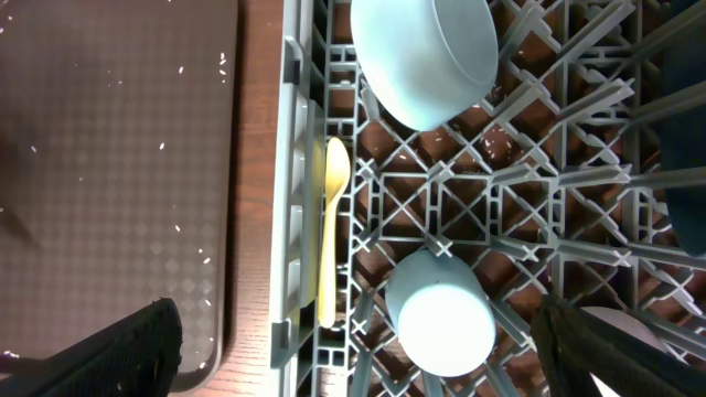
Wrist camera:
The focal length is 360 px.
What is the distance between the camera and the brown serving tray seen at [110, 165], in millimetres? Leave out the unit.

358

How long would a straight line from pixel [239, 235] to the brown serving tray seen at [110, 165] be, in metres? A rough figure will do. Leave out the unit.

0.15

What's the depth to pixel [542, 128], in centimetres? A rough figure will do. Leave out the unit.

30

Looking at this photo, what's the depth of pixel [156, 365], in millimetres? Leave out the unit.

85

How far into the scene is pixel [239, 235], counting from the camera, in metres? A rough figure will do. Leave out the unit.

0.34

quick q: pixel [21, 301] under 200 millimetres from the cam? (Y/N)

N

